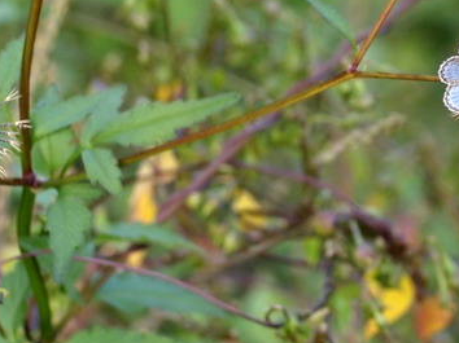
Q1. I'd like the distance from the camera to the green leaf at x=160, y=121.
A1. 0.383 m.

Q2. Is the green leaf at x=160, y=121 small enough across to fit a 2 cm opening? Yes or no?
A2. Yes.

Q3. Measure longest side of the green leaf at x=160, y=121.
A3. It's about 0.036 m long.

